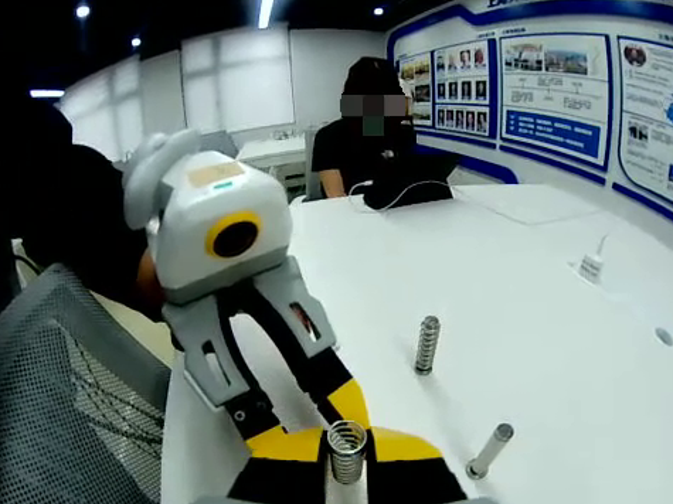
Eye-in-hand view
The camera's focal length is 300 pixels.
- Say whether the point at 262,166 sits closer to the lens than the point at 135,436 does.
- No
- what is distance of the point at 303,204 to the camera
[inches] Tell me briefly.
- Approximately 28.3 inches.
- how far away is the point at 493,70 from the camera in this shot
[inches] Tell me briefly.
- That's 86.5 inches.
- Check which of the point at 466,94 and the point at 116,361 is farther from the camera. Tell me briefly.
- The point at 466,94, I'd say.
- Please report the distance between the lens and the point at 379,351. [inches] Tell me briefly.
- It's roughly 10.6 inches from the lens.
